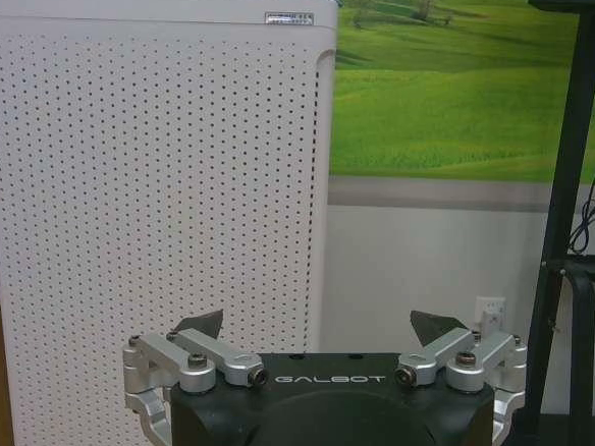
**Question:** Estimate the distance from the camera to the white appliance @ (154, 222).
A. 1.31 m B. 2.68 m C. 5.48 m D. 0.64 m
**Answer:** D.

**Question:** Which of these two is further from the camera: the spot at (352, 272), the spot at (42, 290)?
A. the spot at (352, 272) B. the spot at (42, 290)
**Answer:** A.

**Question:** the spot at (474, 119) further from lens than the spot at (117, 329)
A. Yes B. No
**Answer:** A.

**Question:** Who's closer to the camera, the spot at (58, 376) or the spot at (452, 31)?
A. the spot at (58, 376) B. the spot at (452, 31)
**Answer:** A.

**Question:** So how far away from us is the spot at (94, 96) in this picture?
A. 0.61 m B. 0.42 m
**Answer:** A.

